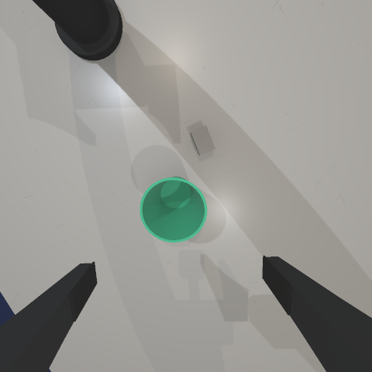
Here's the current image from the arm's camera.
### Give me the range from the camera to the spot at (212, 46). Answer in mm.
289 mm

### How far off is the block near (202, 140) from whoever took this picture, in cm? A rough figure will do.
29 cm

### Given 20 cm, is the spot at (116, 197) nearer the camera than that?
nope

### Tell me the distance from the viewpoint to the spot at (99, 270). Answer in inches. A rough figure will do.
14 in

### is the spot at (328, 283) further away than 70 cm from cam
nope

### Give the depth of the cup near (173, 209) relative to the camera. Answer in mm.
320 mm

